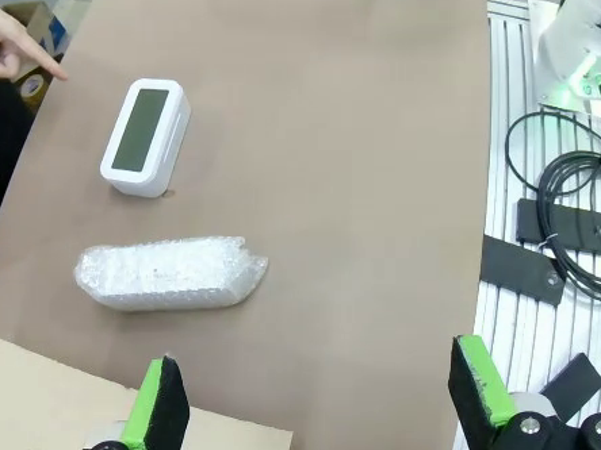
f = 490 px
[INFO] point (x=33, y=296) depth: 52.7 cm
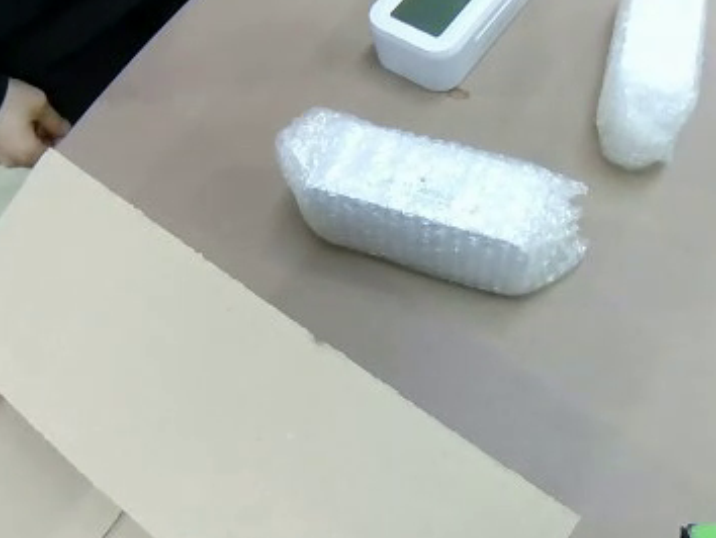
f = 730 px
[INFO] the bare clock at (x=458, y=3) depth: 47.7 cm
